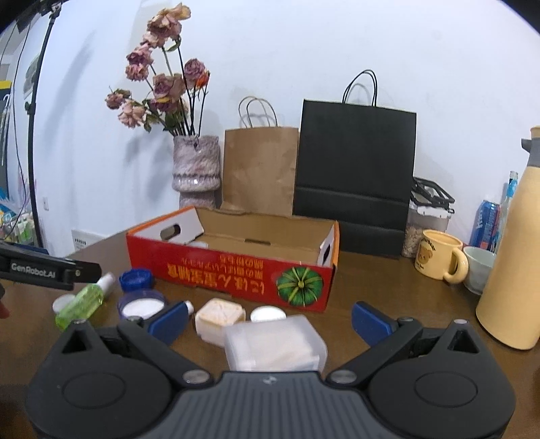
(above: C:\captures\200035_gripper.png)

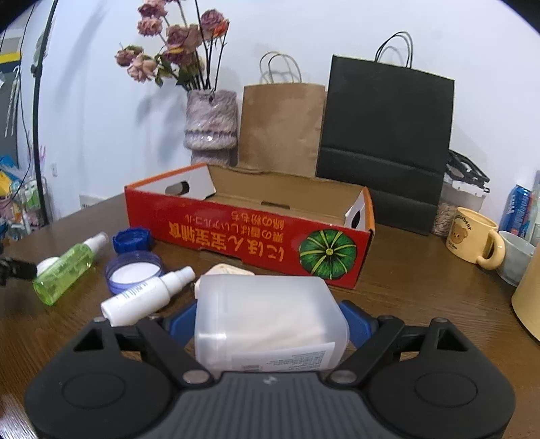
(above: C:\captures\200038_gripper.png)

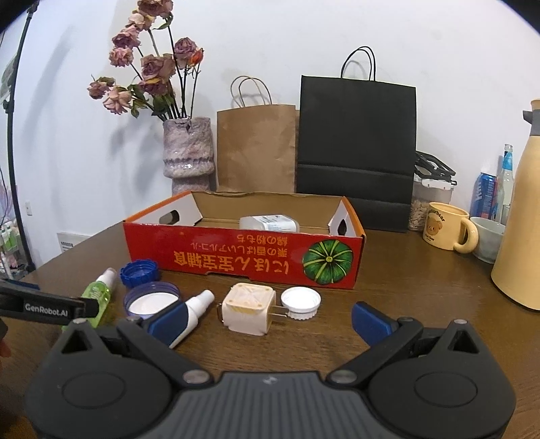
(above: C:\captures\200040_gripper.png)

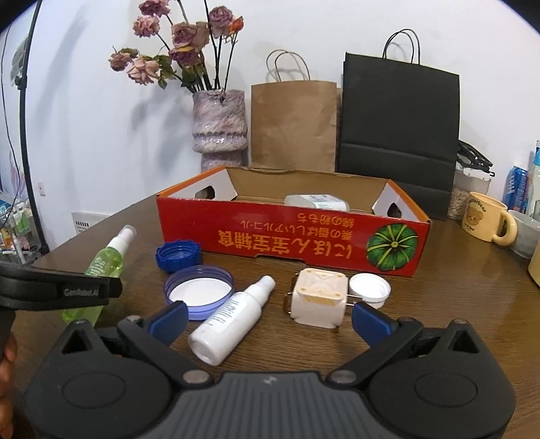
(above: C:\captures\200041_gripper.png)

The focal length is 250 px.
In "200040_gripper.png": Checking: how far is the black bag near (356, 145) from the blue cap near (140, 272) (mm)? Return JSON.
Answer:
{"answer_mm": 457}
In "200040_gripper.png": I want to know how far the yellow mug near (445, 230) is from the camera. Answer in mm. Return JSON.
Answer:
{"answer_mm": 405}
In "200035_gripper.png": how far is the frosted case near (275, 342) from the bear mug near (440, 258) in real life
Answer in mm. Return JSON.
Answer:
{"answer_mm": 388}
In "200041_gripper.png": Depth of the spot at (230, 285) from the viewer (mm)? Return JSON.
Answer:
{"answer_mm": 242}
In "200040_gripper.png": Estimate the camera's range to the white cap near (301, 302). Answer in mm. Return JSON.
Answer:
{"answer_mm": 250}
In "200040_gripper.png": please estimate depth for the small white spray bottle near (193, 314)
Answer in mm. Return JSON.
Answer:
{"answer_mm": 221}
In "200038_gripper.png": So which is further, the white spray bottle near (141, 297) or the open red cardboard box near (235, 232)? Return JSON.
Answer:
{"answer": "open red cardboard box"}
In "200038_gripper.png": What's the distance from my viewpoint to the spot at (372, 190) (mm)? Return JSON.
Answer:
{"answer_mm": 452}
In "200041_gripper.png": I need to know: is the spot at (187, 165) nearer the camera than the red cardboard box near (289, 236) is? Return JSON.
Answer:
{"answer": false}
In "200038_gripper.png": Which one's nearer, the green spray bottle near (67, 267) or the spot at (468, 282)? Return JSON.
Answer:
{"answer": "green spray bottle near (67, 267)"}
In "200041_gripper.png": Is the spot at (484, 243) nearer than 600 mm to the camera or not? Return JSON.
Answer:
{"answer": true}
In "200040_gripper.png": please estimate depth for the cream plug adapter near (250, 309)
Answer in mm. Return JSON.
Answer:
{"answer_mm": 215}
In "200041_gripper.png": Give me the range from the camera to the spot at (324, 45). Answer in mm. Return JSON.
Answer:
{"answer_mm": 457}
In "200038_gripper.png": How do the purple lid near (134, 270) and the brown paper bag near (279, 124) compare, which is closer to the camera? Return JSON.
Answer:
{"answer": "purple lid"}
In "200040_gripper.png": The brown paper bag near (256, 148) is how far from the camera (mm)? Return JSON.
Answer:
{"answer_mm": 560}
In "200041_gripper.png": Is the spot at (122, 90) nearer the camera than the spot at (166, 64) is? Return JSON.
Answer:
{"answer": false}
